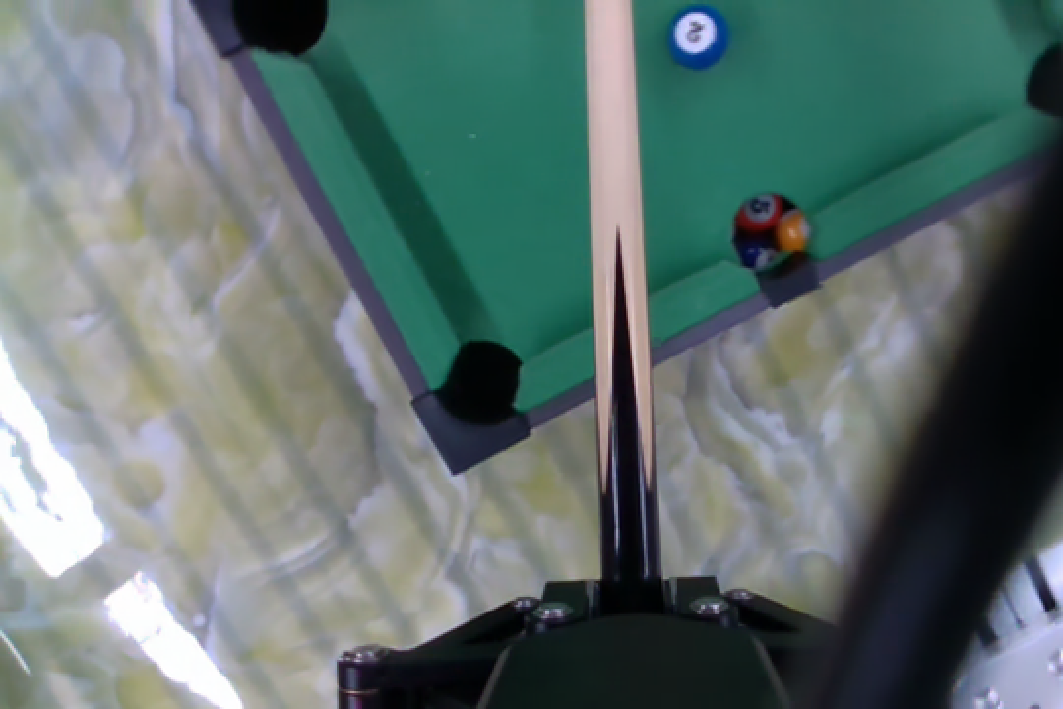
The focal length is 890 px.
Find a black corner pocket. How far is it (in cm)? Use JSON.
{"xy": [483, 381], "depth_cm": 39.8}
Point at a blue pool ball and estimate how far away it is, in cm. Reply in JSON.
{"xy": [689, 52], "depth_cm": 36.1}
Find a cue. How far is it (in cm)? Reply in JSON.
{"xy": [619, 268], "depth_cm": 17.2}
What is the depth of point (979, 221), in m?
0.461
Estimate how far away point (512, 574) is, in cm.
47.6
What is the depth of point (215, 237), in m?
0.435
